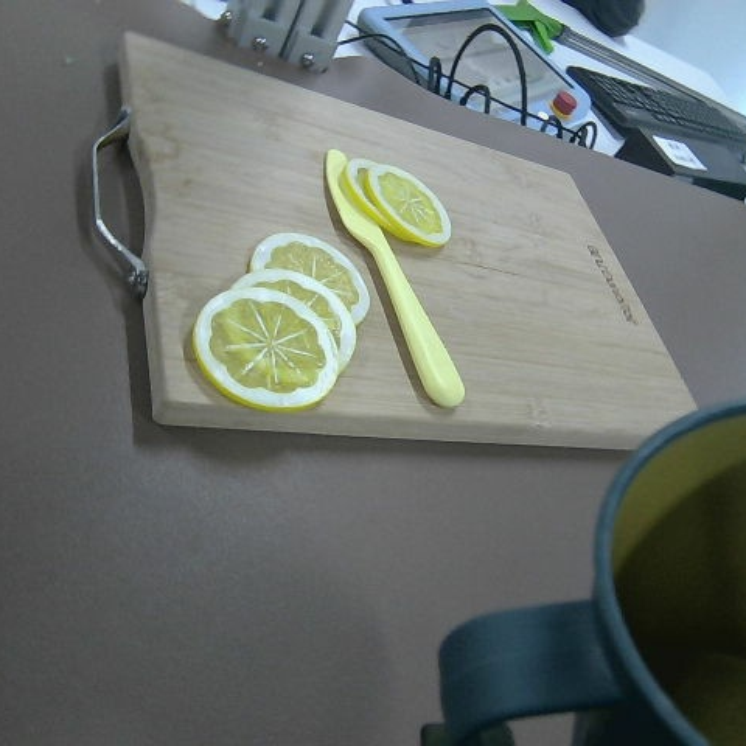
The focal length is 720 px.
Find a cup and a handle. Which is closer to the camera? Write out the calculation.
Cup: at (745, 617), depth ≈ 16.5 cm
Handle: at (519, 661), depth ≈ 11.6 cm
Compare the depths: 11.6 < 16.5
Closer to the camera: handle
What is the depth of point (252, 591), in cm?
24.9
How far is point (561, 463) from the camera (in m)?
0.37
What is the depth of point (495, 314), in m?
0.39
